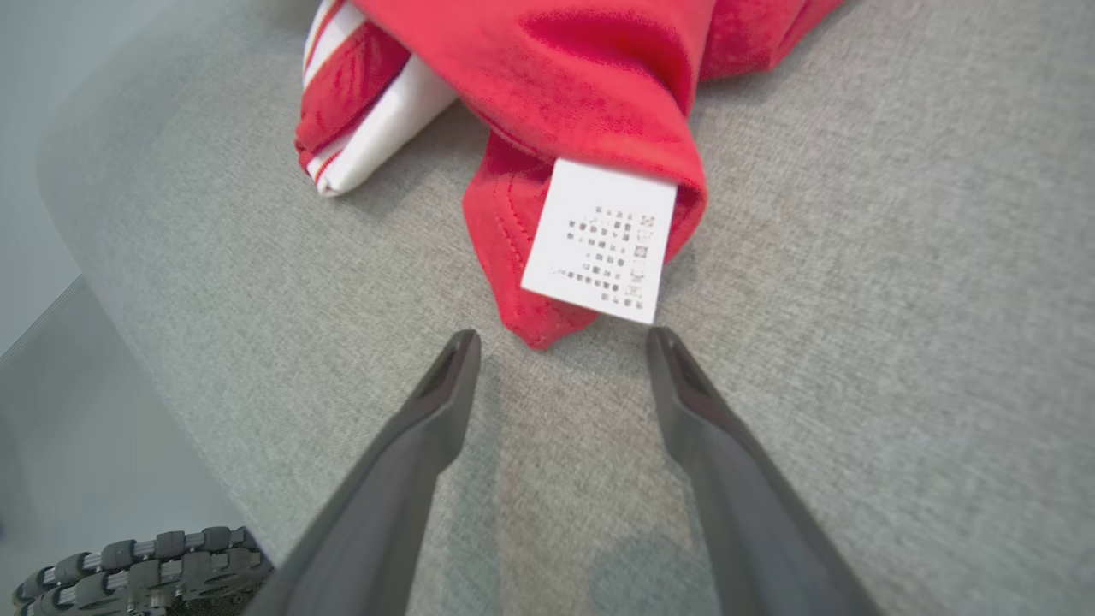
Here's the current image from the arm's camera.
Where in the image do you see the white care label, and how far from the camera (in cm)? Return JSON.
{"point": [600, 239], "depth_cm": 8.7}
